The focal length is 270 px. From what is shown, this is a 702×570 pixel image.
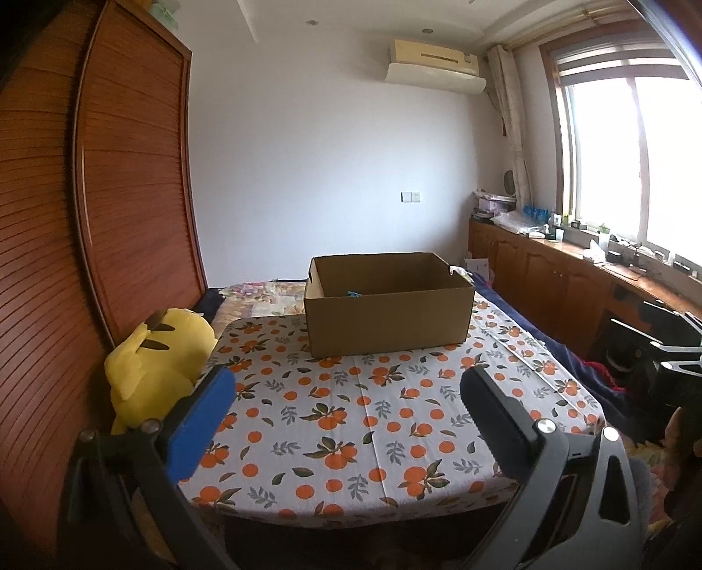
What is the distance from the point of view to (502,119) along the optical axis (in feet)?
6.229

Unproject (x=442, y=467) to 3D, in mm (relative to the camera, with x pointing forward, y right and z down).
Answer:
(261, 113, 214)

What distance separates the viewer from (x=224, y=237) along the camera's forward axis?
2115 mm

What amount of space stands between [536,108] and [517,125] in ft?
0.840

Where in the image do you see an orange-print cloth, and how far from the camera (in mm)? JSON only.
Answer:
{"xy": [351, 439], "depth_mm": 315}

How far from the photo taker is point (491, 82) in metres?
1.653

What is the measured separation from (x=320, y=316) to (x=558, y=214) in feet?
6.793

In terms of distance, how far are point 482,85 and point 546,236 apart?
1.394 metres

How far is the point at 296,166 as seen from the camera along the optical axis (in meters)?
1.969

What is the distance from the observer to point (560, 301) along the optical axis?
4.154ft

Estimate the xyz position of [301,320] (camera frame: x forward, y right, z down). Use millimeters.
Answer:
(615, -109, 68)

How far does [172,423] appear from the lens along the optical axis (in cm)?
6.6

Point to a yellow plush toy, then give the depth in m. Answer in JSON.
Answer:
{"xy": [154, 364], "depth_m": 0.517}

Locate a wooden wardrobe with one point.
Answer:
(110, 197)

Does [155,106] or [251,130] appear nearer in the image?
[155,106]

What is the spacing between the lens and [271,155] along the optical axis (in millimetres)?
1906

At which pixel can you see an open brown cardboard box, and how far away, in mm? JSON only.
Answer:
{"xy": [388, 322], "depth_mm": 461}

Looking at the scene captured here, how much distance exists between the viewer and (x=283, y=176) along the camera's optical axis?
1987mm

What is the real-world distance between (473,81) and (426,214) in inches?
51.96

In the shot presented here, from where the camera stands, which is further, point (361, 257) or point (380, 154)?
point (380, 154)

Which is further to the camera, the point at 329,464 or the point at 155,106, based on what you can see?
the point at 155,106
